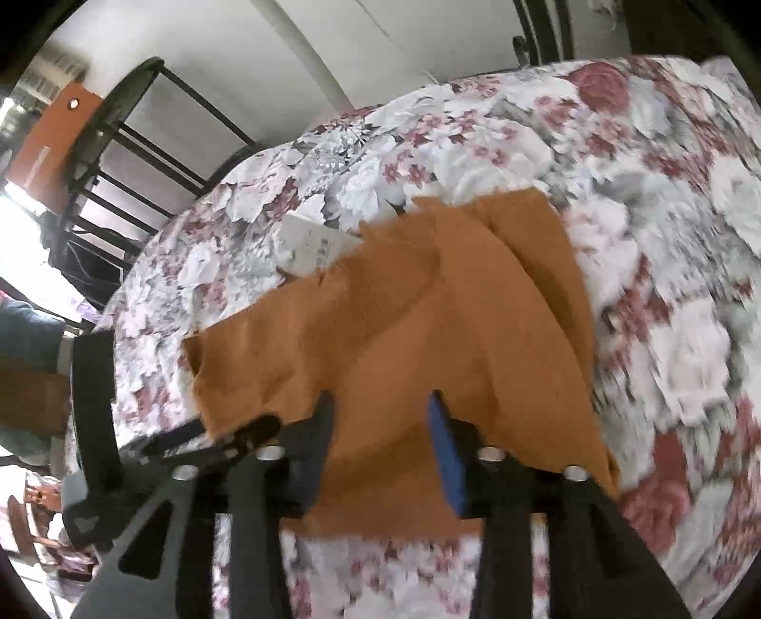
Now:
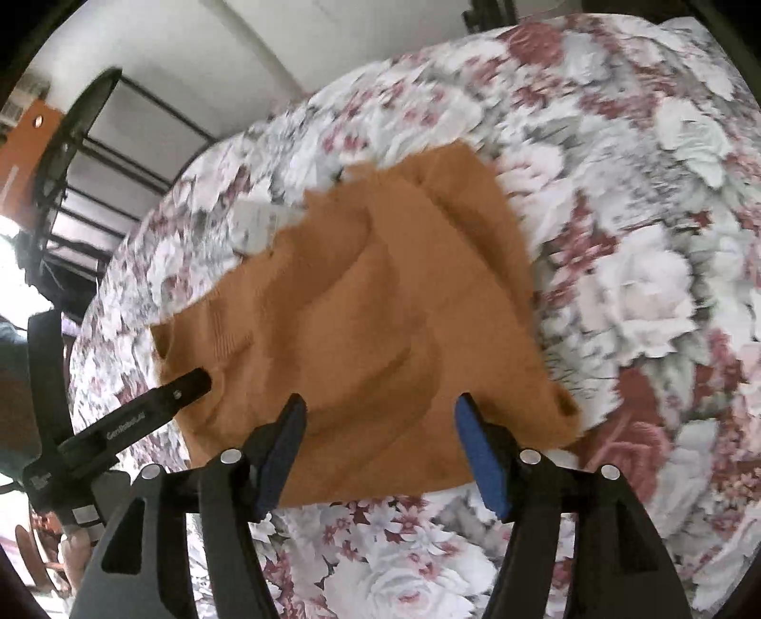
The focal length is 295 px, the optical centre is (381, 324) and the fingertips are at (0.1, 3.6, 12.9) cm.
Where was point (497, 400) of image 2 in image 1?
[547, 455]
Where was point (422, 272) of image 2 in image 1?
[488, 321]
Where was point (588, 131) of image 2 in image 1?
[652, 191]
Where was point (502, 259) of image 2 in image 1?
[568, 318]
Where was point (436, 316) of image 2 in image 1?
[499, 376]
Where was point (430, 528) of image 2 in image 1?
[463, 570]
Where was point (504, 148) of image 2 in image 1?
[573, 200]
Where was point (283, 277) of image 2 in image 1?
[334, 306]
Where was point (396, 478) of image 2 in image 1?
[436, 521]
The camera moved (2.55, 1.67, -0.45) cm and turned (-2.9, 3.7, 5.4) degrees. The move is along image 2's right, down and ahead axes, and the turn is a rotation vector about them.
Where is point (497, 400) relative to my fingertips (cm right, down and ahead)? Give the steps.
Same point in image 1: (547, 455)
Lens distortion: too large to triangulate
Depth ~ 12.2 cm
Right of the camera ~ 5.2 cm
Down from the camera ~ 3.4 cm
Offset = (right, down, depth) - fingertips = (5.2, 3.4, 12.2) - (0.1, 3.6, 12.9) = (5.1, -0.2, -0.7) cm
Is that point where the fingertips would close? no
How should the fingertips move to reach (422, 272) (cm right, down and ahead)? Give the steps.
Same point in image 1: (488, 321)
Lens distortion: too large to triangulate
Depth ~ 15.1 cm
Right of the camera = (x - centre x) * depth / focal length = (422 - 381) * 15.1 / 295 = 2.1 cm
Down from the camera = (y - centre y) * depth / focal length = (272 - 324) * 15.1 / 295 = -2.7 cm
Offset = (right, down, depth) - fingertips = (2.1, -2.7, 15.1) - (0.1, 3.6, 12.9) = (2.0, -6.3, 2.2) cm
Is that point where the fingertips would close? no
